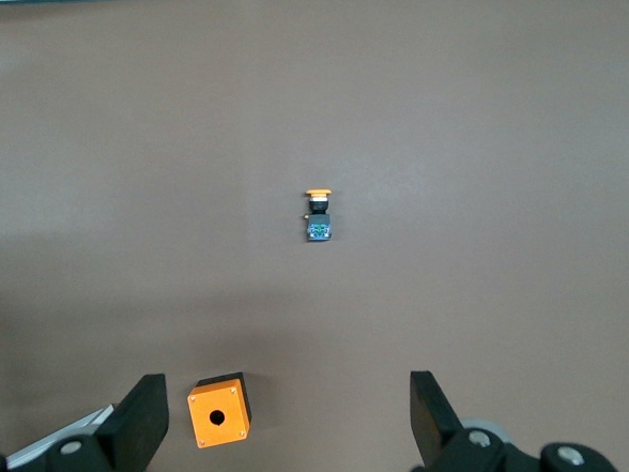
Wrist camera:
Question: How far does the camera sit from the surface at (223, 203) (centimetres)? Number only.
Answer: 64.4

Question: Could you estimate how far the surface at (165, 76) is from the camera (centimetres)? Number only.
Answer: 63.6

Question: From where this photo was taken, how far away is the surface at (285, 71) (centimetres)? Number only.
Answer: 63.7

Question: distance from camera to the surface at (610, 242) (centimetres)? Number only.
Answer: 65.3

